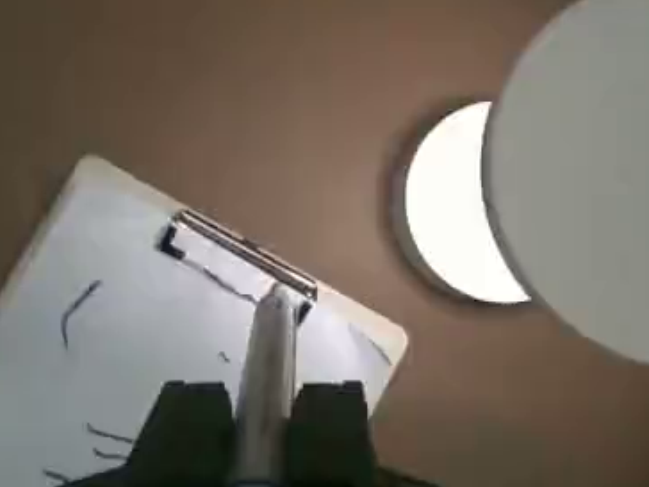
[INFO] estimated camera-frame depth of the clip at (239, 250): 0.404 m
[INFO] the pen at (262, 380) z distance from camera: 0.153 m
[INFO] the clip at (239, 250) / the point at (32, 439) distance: 0.157 m
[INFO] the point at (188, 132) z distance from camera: 0.407 m
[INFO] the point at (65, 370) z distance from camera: 0.391 m
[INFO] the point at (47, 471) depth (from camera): 0.389 m
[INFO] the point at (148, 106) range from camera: 0.403 m
